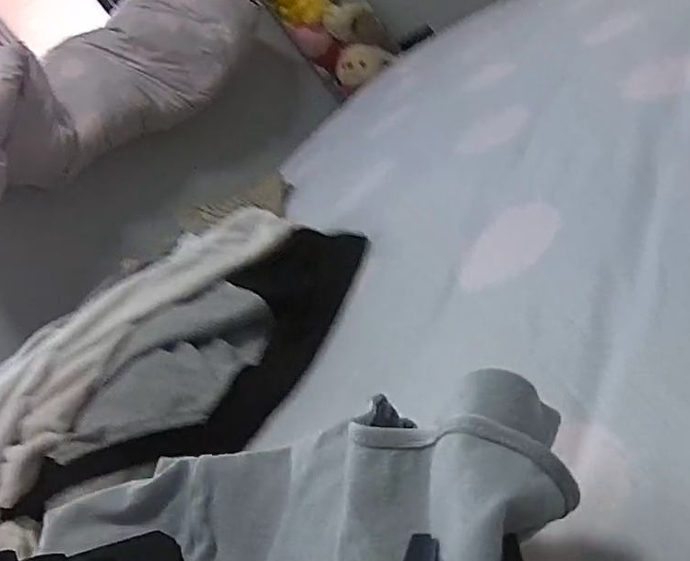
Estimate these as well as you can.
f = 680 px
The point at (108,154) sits 1.712 m from the camera.
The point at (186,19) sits 1.796 m from the camera.
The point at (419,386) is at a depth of 0.323 m.
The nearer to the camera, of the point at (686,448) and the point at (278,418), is the point at (686,448).
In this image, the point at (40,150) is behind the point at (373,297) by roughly 1.016 m.
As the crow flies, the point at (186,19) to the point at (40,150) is 0.590 m.
